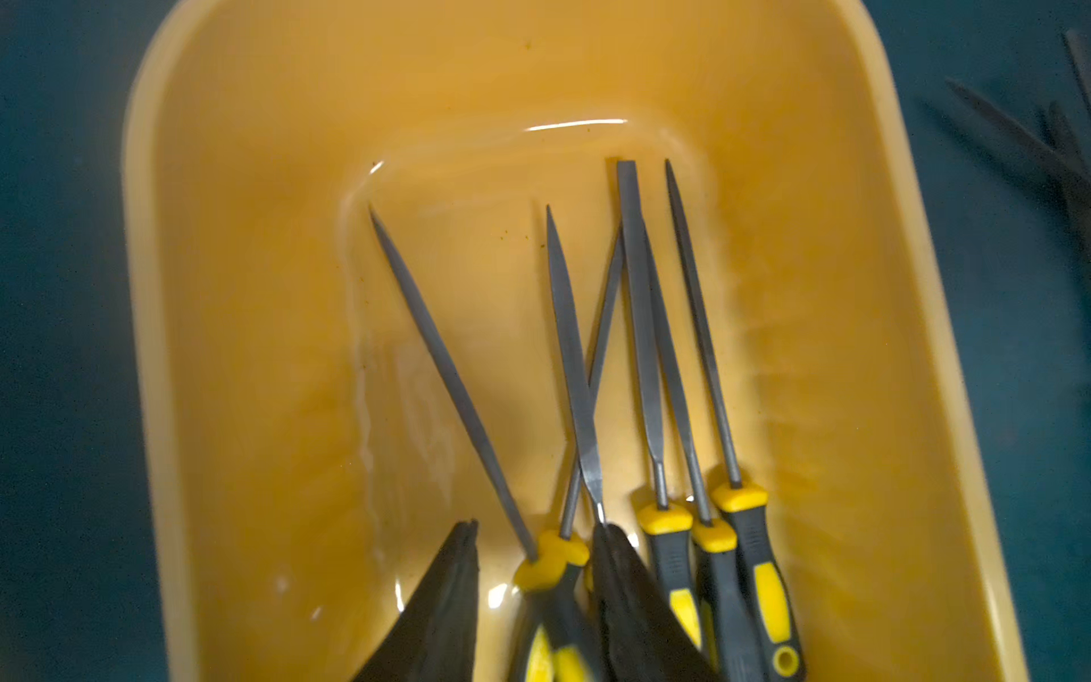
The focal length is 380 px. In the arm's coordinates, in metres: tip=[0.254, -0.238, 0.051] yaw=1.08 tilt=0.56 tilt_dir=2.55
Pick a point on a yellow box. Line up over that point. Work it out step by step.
Yellow box: at (312, 109)
Spot straight below the gripper: (533, 496)
Offset right in the image ≈ -0.063 m
Offset up in the image ≈ 0.110 m
Image right, in the arm's axes = (cos(yaw), sin(yaw)) = (cos(1.08), sin(1.08)) = (0.471, 0.882)
Image up, in the arm's axes = (-sin(yaw), cos(yaw)) = (-0.882, 0.471)
Move = offset right × image right + offset up × image up = -0.063 × (0.471, 0.882) + 0.110 × (-0.882, 0.471) = (-0.127, -0.004) m
Target = tip + move = (0.254, -0.238) + (-0.127, -0.004) = (0.127, -0.242) m
Length of the move = √((-0.127)² + (-0.004)²) = 0.127 m
Lined up already (within 0.02 m)? 0.127 ≥ 0.02, so no
